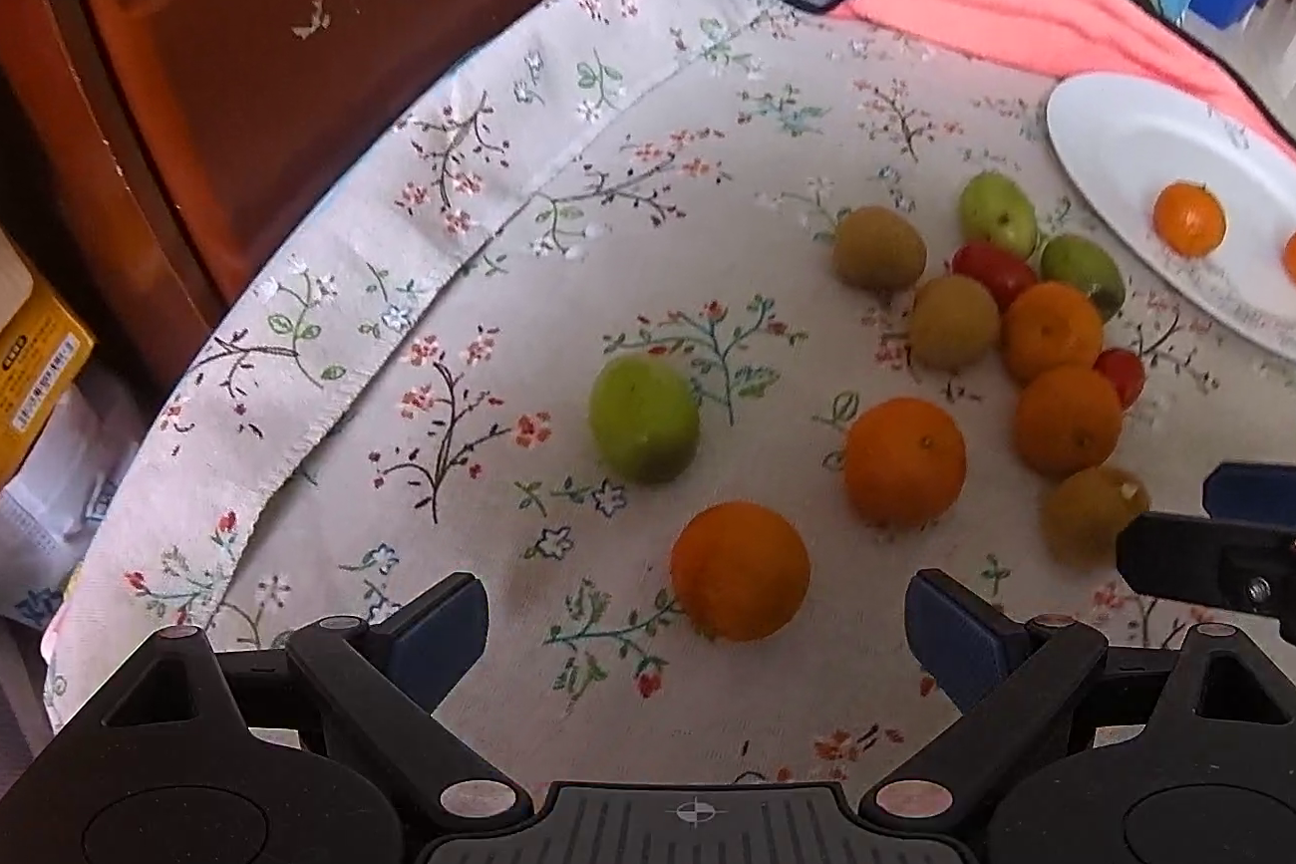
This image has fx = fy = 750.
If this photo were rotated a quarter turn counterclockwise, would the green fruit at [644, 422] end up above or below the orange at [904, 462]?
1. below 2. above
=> 1. below
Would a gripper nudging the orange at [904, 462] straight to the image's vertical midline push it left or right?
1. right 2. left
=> 2. left
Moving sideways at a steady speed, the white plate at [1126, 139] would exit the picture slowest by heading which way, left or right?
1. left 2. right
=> 1. left
